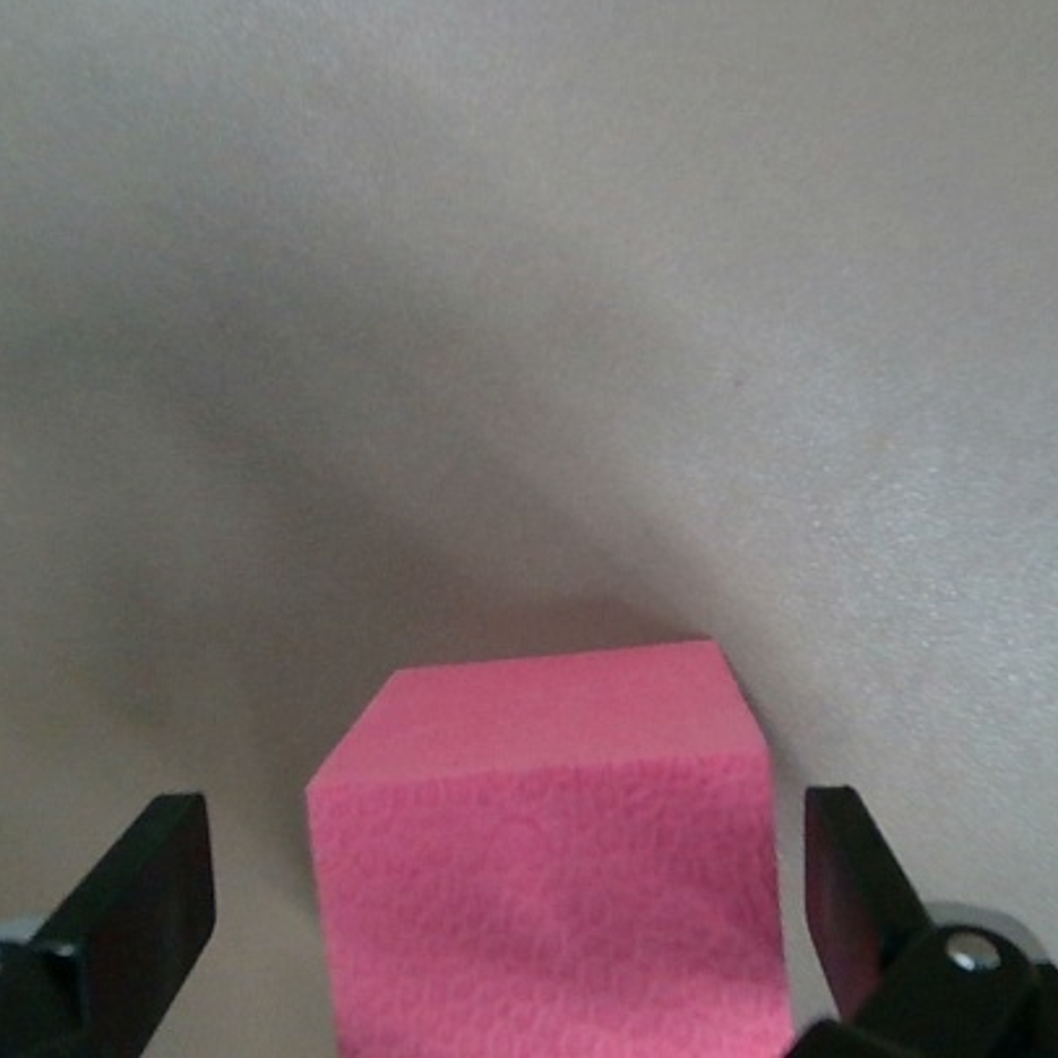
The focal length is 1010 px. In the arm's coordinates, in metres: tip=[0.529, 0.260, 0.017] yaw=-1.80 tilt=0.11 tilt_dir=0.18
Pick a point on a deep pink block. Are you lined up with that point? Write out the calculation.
Deep pink block: pixel (545, 829)
Spot straight below the gripper: (510, 803)
Offset right in the picture: about 0.009 m
Offset up in the picture: about 0.011 m (measured in the arm's xy plane; from this camera angle, the point appears below the landing spot)
Picture right, in the arm's axes = (cos(yaw), sin(yaw)) = (cos(-1.80), sin(-1.80)) = (-0.227, -0.974)
Picture up, in the arm's axes = (-sin(yaw), cos(yaw)) = (0.974, -0.227)
Move = offset right * picture right + offset up * picture up = 0.009 * (-0.227, -0.974) + 0.011 * (0.974, -0.227) = (0.009, -0.011) m
Target = tip + move = (0.529, 0.260) + (0.009, -0.011) = (0.538, 0.249) m
Length of the move = sqrt(0.009^2 + (-0.011)^2) = 0.014 m
Lined up (within 0.02 m)? 0.014 < 0.02, so yes
